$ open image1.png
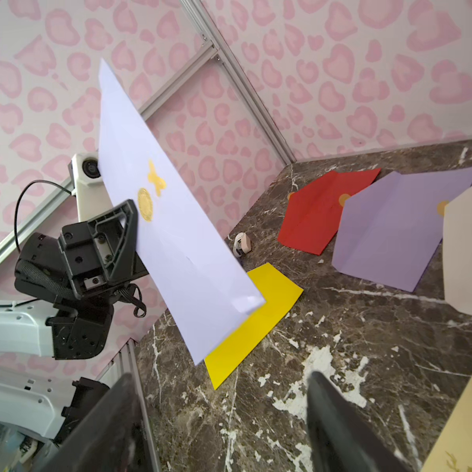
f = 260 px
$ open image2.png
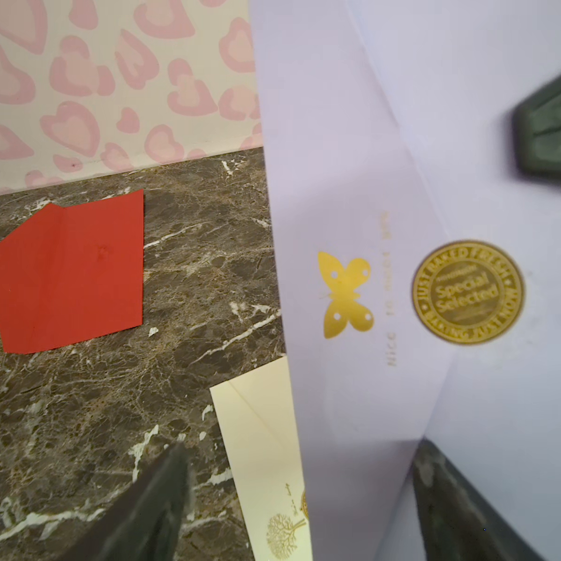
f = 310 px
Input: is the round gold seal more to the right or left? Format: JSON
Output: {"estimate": "right"}
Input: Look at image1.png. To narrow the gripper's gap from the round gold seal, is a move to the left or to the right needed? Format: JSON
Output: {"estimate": "left"}
